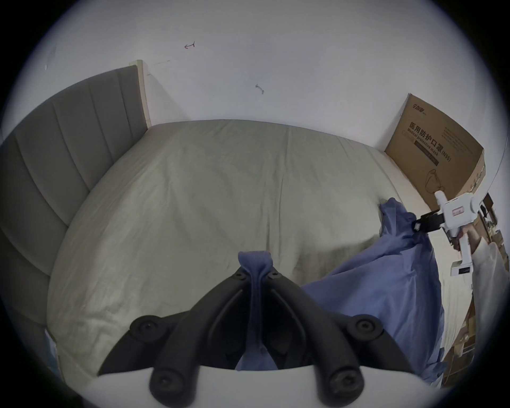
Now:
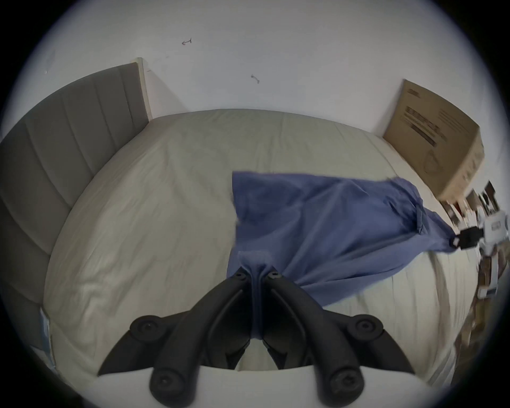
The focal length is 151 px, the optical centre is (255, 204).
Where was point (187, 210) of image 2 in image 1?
[192, 245]
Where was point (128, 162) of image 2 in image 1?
[126, 178]
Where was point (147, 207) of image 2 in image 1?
[148, 238]
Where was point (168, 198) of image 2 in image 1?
[171, 228]
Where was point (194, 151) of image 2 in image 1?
[196, 171]
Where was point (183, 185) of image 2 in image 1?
[186, 214]
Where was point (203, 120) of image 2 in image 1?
[205, 132]
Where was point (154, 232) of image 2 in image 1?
[158, 267]
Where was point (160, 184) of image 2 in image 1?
[161, 210]
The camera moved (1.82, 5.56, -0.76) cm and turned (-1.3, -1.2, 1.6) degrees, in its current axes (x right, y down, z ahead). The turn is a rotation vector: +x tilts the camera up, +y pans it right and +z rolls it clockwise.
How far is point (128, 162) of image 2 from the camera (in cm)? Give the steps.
In image 1: (126, 178)
Lens distortion: too large to triangulate
Depth by eye ~ 34.6 cm
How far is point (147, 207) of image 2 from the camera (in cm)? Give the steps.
In image 1: (148, 238)
Lens distortion: too large to triangulate
Depth by eye ~ 24.5 cm
